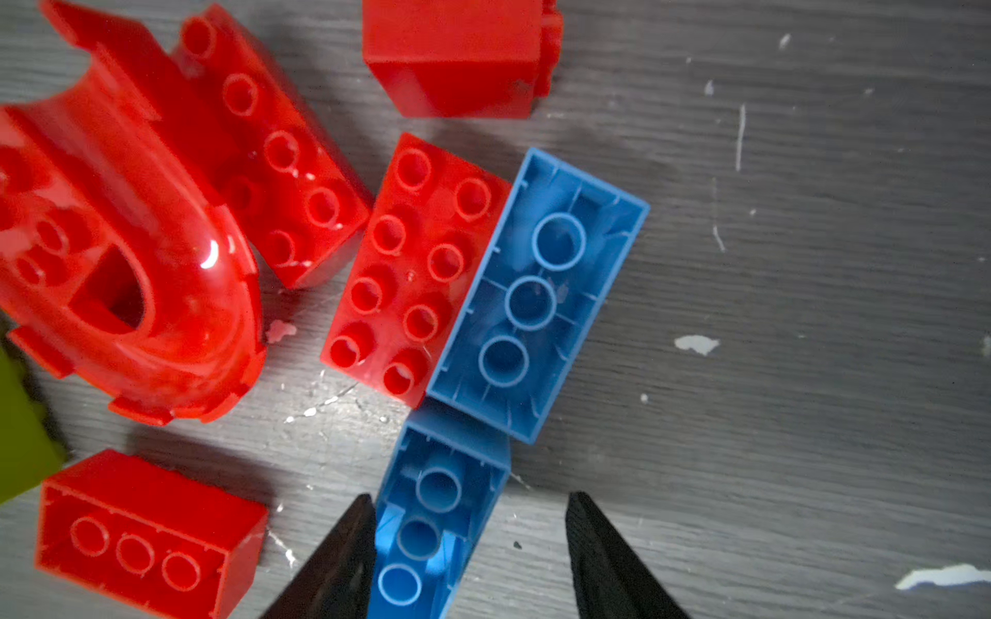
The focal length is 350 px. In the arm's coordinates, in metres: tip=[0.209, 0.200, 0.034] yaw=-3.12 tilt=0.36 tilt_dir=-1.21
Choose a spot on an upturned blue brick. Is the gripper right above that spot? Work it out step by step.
Upturned blue brick: pixel (430, 537)
Spot straight below the gripper: (483, 501)
Offset right in the picture: about -0.016 m
Offset up in the picture: about -0.014 m
Picture right, in the arm's axes = (cos(yaw), sin(yaw)) = (cos(-3.12), sin(-3.12)) = (-1.000, -0.022)
Picture up, in the arm's axes = (-sin(yaw), cos(yaw)) = (0.022, -1.000)
Move = offset right * picture right + offset up * picture up = -0.016 * (-1.000, -0.022) + (-0.014) * (0.022, -1.000) = (0.016, 0.014) m
New position = tip + move = (0.209, 0.200) + (0.016, 0.014) = (0.225, 0.214) m
Length of the move = sqrt(0.016^2 + 0.014^2) = 0.021 m
Lined up (within 0.02 m)? 0.021 >= 0.02, so no
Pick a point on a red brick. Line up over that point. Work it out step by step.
Red brick: pixel (412, 269)
Spot straight below the gripper: (483, 501)
Offset right in the picture: about -0.020 m
Offset up in the picture: about 0.060 m
Picture right, in the arm's axes = (cos(yaw), sin(yaw)) = (cos(-3.12), sin(-3.12)) = (-1.000, -0.022)
Picture up, in the arm's axes = (-sin(yaw), cos(yaw)) = (0.022, -1.000)
Move = offset right * picture right + offset up * picture up = -0.020 * (-1.000, -0.022) + 0.060 * (0.022, -1.000) = (0.021, -0.060) m
New position = tip + move = (0.209, 0.200) + (0.021, -0.060) = (0.230, 0.140) m
Length of the move = sqrt(0.021^2 + (-0.060)^2) = 0.064 m
Lined up before the move (within 0.02 m)? 0.064 >= 0.02, so no
